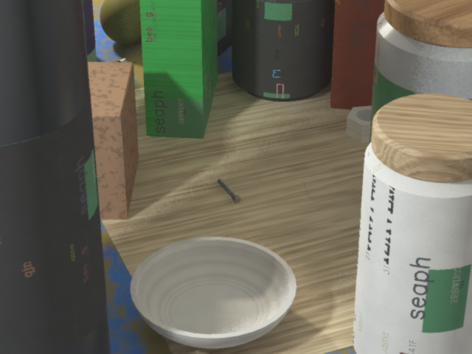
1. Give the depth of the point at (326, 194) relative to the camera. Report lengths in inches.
roughly 28.3 in
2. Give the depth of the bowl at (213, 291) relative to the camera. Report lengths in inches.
roughly 24.8 in
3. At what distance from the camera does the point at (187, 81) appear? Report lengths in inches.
roughly 29.8 in
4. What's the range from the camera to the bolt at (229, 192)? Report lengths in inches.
roughly 28.2 in
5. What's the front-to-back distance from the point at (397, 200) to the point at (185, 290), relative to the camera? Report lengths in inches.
roughly 4.6 in
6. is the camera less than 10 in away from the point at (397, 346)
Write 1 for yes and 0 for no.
0
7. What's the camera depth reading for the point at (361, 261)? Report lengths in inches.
roughly 21.8 in
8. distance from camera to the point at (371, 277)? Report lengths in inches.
roughly 21.5 in
